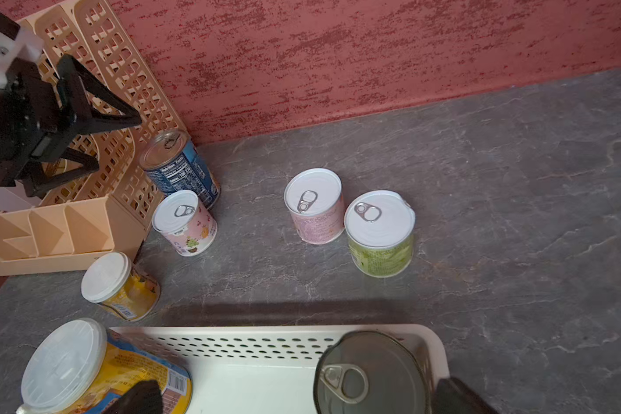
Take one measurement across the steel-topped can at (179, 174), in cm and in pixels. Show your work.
Real span ≈ 7.7 cm
Endpoints: (161, 190), (200, 157)
Span in the image = √((200 − 161)² + (190 − 157)²) = 51 px
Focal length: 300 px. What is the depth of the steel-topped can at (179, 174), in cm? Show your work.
Depth = focal length × real span / span in the image = 300 × 7.7 / 51 = 45.3 cm
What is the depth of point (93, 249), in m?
0.506
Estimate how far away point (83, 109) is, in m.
0.254
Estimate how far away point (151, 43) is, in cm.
52.5
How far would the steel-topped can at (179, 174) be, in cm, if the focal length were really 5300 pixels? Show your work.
Depth = focal length × real span / span in the image = 5300 × 7.7 / 51 = 800.2 cm
